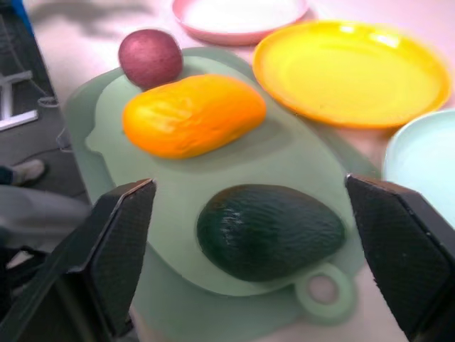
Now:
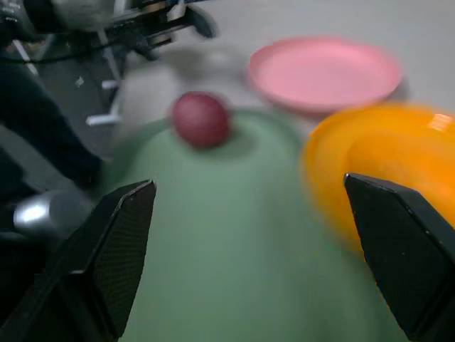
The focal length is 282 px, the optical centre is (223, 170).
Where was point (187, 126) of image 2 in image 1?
[140, 65]
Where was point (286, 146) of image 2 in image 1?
[232, 70]
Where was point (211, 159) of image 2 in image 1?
hidden
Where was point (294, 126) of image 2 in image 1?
[232, 54]
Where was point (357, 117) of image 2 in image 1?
[282, 35]
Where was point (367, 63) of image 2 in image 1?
out of view
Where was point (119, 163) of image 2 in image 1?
[76, 121]
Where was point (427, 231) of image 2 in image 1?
on the gripper
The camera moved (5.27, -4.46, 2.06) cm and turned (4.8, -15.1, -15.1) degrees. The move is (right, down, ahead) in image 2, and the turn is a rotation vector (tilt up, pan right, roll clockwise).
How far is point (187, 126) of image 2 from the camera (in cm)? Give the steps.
In image 1: (140, 65)
Lens distortion: small
Without the rotation = (140, 65) rotated by (-4.8, 15.1, 15.1) degrees = (242, 86)
Parallax in x = 242 - 187 = 55 px
Pixels from centre = 242 - 223 = 19 px
Depth = (focal length × move right - pixels from centre × move ahead) / parallax = (282 × 5.27 - 19 × 2.06) / 55 = (1486.14 - 39.14) / 55 = 1447 / 55 = 26.3 cm
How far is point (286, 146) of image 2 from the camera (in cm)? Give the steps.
In image 1: (232, 70)
Lens distortion: small
Without the rotation = (232, 70) rotated by (-4.8, 15.1, 15.1) degrees = (331, 107)
Parallax in x = 331 - 286 = 45 px
Pixels from centre = 331 - 223 = 108 px
Depth = (focal length × move right - pixels from centre × move ahead) / parallax = (282 × 5.27 - 108 × 2.06) / 45 = (1486.14 - 222.48) / 45 = 1263.66 / 45 = 28.1 cm
